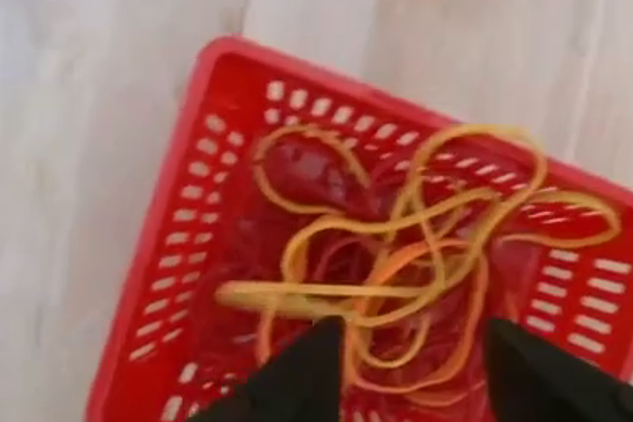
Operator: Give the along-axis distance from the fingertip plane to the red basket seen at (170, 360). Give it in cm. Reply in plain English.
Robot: Measured along the approach axis, the fingertips are short of the red basket seen at (170, 360) by 5.3 centimetres.
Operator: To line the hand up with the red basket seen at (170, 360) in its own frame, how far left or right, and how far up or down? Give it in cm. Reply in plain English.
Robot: Aligning the claw with the red basket seen at (170, 360) in the end effector's frame takes 7.5 centimetres to the left and 3.7 centimetres down.
